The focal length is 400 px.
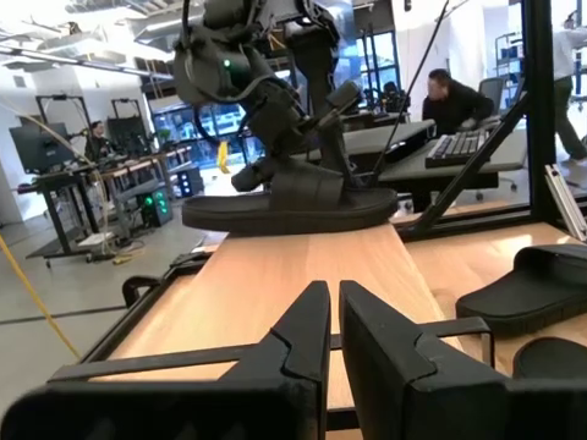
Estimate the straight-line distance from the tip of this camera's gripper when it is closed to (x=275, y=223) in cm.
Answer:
34.8

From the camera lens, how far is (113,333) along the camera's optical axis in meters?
0.568

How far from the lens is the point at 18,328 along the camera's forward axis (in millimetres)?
2470

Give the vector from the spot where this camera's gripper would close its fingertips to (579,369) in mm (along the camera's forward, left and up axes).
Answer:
(212, -225, -103)

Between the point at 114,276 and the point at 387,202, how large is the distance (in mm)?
3041

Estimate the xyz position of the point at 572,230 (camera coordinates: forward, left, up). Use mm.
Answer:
(629, -448, -17)

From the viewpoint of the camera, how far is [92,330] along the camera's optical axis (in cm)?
226.8

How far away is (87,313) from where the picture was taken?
2.497 m

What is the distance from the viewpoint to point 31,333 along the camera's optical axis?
7.819ft

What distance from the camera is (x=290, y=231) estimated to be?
0.456 m

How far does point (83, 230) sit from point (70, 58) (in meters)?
2.120

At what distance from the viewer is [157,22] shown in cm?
444.9

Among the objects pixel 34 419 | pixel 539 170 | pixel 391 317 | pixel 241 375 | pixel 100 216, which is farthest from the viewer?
pixel 100 216

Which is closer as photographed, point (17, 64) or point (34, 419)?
point (34, 419)

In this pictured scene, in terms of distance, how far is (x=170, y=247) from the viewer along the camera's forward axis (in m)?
3.519

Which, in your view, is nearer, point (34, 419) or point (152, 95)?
point (34, 419)

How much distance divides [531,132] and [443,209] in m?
0.194

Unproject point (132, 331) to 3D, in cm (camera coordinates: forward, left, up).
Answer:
(59.2, 24.3, -16.9)

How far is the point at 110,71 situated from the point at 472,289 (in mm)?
5161

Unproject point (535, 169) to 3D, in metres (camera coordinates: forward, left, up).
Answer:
(0.693, -0.425, 0.089)

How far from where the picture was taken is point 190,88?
16.01 inches

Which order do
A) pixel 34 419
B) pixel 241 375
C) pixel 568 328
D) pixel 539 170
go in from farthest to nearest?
1. pixel 539 170
2. pixel 568 328
3. pixel 241 375
4. pixel 34 419

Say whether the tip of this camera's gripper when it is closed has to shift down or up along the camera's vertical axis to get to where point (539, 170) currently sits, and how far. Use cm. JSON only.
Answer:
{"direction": "up", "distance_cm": 10.7}

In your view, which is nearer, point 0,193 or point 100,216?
point 100,216

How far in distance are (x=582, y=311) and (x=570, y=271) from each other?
4.7cm

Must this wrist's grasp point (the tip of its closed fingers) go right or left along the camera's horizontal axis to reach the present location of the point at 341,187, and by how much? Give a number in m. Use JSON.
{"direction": "right", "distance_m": 0.045}

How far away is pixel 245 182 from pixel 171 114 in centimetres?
485.9
